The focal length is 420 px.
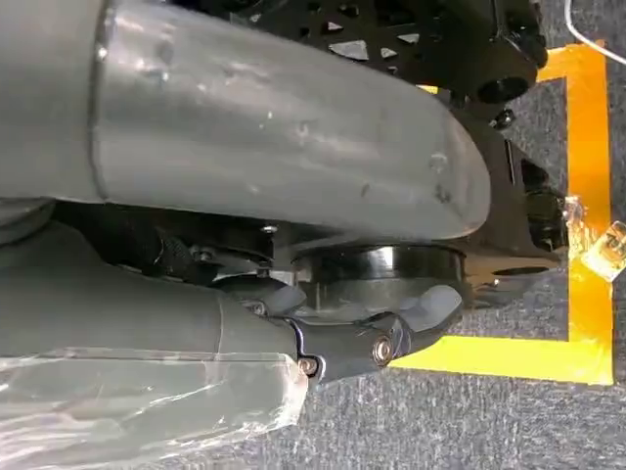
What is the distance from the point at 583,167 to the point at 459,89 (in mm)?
426

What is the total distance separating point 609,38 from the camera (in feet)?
2.278

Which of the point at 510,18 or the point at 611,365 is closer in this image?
the point at 510,18

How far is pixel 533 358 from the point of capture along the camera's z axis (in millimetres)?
643

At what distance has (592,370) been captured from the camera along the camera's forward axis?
60.1 centimetres

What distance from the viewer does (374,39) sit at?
0.319 metres

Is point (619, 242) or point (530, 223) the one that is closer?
point (530, 223)

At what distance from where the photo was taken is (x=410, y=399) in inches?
28.40

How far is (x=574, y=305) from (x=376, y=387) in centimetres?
36.1

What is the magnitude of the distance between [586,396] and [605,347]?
0.079 metres

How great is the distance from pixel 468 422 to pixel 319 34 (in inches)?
24.77

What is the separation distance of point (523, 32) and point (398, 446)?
651mm

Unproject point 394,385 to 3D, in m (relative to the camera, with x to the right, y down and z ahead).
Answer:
(0.146, 0.267, 0.740)

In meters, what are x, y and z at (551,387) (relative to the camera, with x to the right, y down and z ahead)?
(0.369, 0.236, 0.623)

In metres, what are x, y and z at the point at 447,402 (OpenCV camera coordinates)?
(0.226, 0.282, 0.691)

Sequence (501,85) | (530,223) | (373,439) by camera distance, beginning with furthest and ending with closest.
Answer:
(373,439) > (501,85) > (530,223)

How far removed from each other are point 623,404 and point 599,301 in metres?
0.152

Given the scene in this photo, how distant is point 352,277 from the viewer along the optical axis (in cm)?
22.9

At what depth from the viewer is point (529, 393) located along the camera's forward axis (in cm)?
63.6

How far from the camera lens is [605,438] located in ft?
1.892

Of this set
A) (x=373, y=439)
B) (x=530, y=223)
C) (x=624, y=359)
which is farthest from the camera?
(x=373, y=439)

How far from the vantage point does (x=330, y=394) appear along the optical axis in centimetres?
79.1

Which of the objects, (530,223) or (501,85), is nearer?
(530,223)
